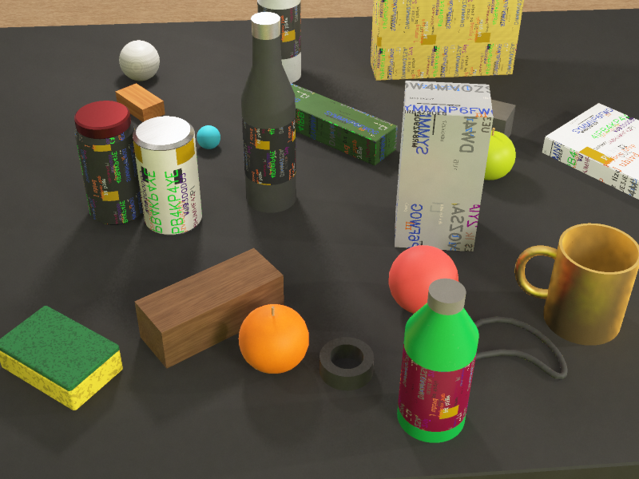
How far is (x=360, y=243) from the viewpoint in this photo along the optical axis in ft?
3.341

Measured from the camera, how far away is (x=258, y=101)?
3.190 ft

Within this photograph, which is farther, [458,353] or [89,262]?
[89,262]

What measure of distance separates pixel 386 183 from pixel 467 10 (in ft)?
1.028

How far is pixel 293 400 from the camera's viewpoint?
0.837 meters

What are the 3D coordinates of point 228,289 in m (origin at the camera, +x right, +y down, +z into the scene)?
(-0.089, 0.049, 0.884)

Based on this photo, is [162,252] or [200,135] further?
[200,135]

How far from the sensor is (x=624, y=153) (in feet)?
3.680

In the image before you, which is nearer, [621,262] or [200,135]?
[621,262]

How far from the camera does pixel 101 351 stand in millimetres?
838

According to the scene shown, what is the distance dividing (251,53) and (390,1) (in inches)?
9.72

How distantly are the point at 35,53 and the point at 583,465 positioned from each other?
39.45 inches

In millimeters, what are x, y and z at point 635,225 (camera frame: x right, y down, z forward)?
(366, -16, 1048)

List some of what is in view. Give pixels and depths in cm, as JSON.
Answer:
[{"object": "sponge", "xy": [60, 357], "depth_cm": 83.2}, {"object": "can", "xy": [168, 175], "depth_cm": 96.9}]

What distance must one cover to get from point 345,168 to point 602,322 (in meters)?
0.391

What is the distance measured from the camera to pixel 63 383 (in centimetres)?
80.7

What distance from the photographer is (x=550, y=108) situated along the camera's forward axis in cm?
125.3

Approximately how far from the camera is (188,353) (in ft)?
2.868
